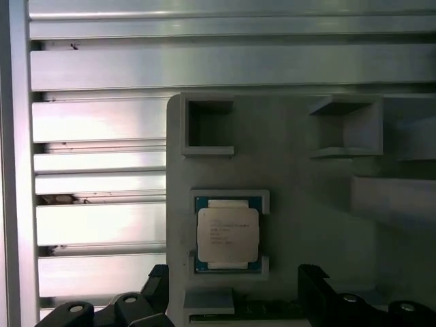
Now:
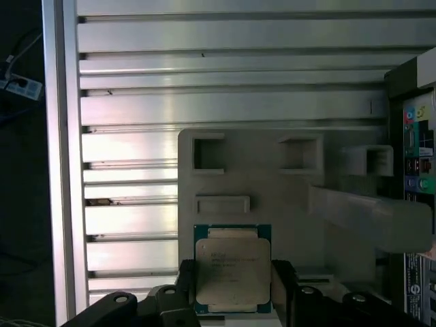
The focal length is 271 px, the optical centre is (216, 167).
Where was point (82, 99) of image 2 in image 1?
[32, 53]
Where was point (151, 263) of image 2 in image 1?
[131, 286]
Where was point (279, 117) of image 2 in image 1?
[310, 81]
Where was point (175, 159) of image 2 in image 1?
[165, 138]
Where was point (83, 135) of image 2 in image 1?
[34, 105]
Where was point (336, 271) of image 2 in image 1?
[390, 295]
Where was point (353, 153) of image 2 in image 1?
[422, 127]
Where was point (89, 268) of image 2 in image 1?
[42, 293]
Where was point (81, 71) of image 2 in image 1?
[31, 14]
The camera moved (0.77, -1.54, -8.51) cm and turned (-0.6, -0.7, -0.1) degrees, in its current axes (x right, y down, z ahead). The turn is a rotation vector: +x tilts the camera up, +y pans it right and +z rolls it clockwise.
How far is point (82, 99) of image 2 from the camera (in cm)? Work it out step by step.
Same point in image 1: (32, 53)
Lens distortion: small
Without the rotation = (32, 53) rotated by (0.6, 0.7, 0.1) degrees = (36, 50)
Shift in y = 50 - 99 = -49 px
Pixels from centre = 50 - 167 = -117 px
Depth = (focal length * move down - pixels from centre * move ahead) / shift = (271 * (-1.54) - (-117) * (-8.51)) / (-49) = (-417.34 - 995.67) / (-49) = -1413.01 / (-49) = 28.8 cm
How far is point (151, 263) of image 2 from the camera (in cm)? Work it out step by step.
Same point in image 1: (131, 286)
Lens distortion: small
Without the rotation = (131, 286) rotated by (0.6, 0.7, 0.1) degrees = (135, 282)
Shift in y = 282 - 263 = 19 px
Pixels from centre = 282 - 167 = 115 px
Depth = (focal length * move down - pixels from centre * move ahead) / shift = (271 * (-1.54) - 115 * (-8.51)) / 19 = (-417.34 - (-978.65)) / 19 = 561.31 / 19 = 29.5 cm
